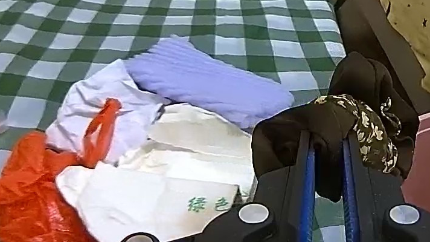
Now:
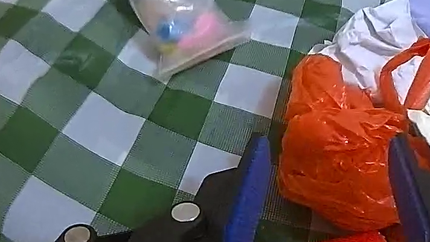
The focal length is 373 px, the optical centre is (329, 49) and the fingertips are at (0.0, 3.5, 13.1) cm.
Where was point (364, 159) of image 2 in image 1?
[26, 208]
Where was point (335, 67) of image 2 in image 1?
[40, 139]
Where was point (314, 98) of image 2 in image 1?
[18, 168]
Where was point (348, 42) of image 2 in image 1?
[64, 115]
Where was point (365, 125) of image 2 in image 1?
[20, 183]
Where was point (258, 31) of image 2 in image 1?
[15, 119]
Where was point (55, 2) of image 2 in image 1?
out of view
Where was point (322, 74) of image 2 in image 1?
[28, 147]
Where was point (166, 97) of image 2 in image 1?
out of view
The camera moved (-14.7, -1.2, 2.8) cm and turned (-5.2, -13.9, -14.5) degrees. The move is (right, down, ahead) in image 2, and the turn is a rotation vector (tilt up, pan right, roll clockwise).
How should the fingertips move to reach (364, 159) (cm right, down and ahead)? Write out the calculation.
Same point in image 1: (26, 208)
Lens distortion: too large to triangulate
Depth by eye ≈ 13.9 cm
Right of the camera = (x − centre x) × depth ÷ focal length = (364 − 329) × 13.9 ÷ 373 = 1.3 cm
Down from the camera = (y − centre y) × depth ÷ focal length = (159 − 49) × 13.9 ÷ 373 = 4.1 cm
From the fingertips = (right, down, depth) − fingertips = (1.3, 4.1, 13.9) − (0.0, 3.5, 13.1) = (1.3, 0.6, 0.8) cm
Between the fingers? maybe
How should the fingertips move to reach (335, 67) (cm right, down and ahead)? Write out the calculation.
Same point in image 1: (40, 139)
Lens distortion: too large to triangulate
Depth by eye ≈ 19.5 cm
Right of the camera = (x − centre x) × depth ÷ focal length = (335 − 329) × 19.5 ÷ 373 = 0.3 cm
Down from the camera = (y − centre y) × depth ÷ focal length = (67 − 49) × 19.5 ÷ 373 = 0.9 cm
From the fingertips = (right, down, depth) − fingertips = (0.3, 0.9, 19.5) − (0.0, 3.5, 13.1) = (0.3, -2.6, 6.4) cm
Between the fingers? no
